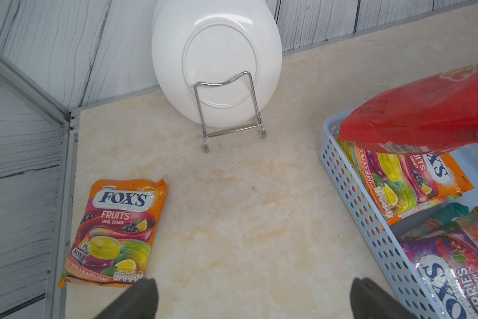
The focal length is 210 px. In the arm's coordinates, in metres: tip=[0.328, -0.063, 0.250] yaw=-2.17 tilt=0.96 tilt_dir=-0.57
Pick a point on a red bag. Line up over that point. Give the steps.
Red bag: pixel (450, 110)
Spot straight below the gripper: (254, 285)
Gap right in the picture ≈ 0.157 m
Gap up in the picture ≈ 0.110 m
Picture right, in the arm's axes = (cos(yaw), sin(yaw)) = (cos(-2.17), sin(-2.17)) = (-0.564, -0.826)
Picture up, in the arm's axes = (-sin(yaw), cos(yaw)) = (0.826, -0.564)
Move = gap right × picture right + gap up × picture up = 0.157 × (-0.564, -0.826) + 0.110 × (0.826, -0.564) = (0.002, -0.192) m
Target = tip + move = (0.328, -0.063) + (0.002, -0.192) = (0.330, -0.255) m
Distance to move = √(0.002² + (-0.192)²) = 0.192 m
Lined up to begin with (within 0.02 m)? 0.192 ≥ 0.02, so no
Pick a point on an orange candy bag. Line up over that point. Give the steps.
Orange candy bag: pixel (111, 249)
Spot straight below the gripper: (254, 285)
Gap right in the picture ≈ -0.210 m
Gap up in the picture ≈ 0.045 m
Picture right, in the arm's axes = (cos(yaw), sin(yaw)) = (cos(-2.17), sin(-2.17)) = (-0.564, -0.826)
Picture up, in the arm's axes = (-sin(yaw), cos(yaw)) = (0.826, -0.564)
Move = gap right × picture right + gap up × picture up = -0.210 × (-0.564, -0.826) + 0.045 × (0.826, -0.564) = (0.156, 0.148) m
Target = tip + move = (0.328, -0.063) + (0.156, 0.148) = (0.484, 0.085) m
Distance to move = √(0.156² + 0.148²) = 0.215 m
Lined up to begin with (within 0.02 m)? 0.215 ≥ 0.02, so no
